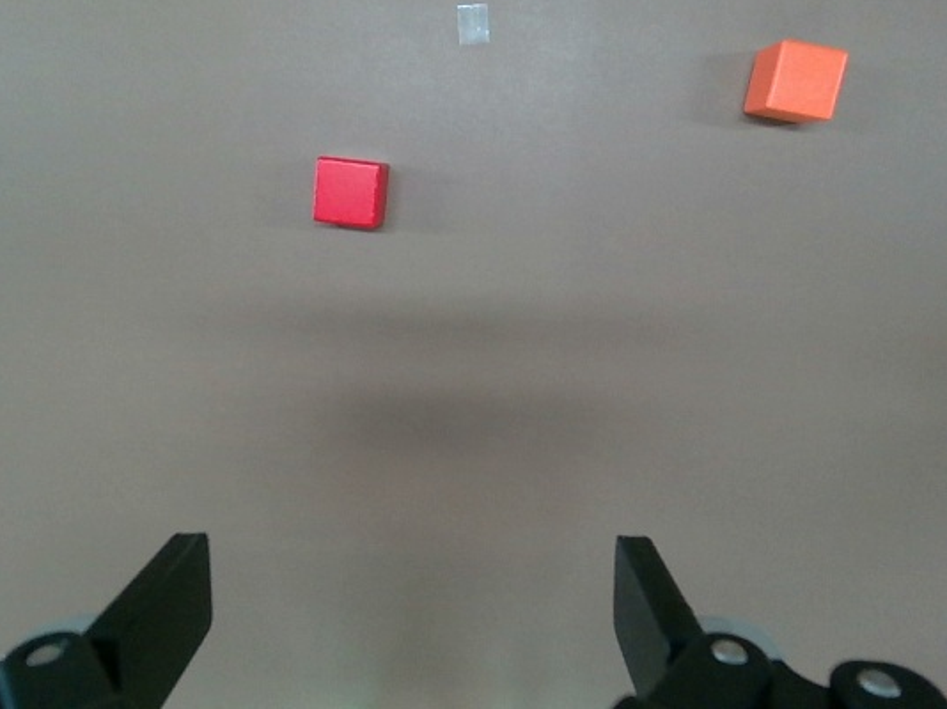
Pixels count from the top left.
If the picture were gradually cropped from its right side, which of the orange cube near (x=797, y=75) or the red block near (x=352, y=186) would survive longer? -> the red block
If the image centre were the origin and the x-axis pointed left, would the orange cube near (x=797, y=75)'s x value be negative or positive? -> negative
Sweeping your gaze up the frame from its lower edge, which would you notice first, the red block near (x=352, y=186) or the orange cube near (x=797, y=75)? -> the red block
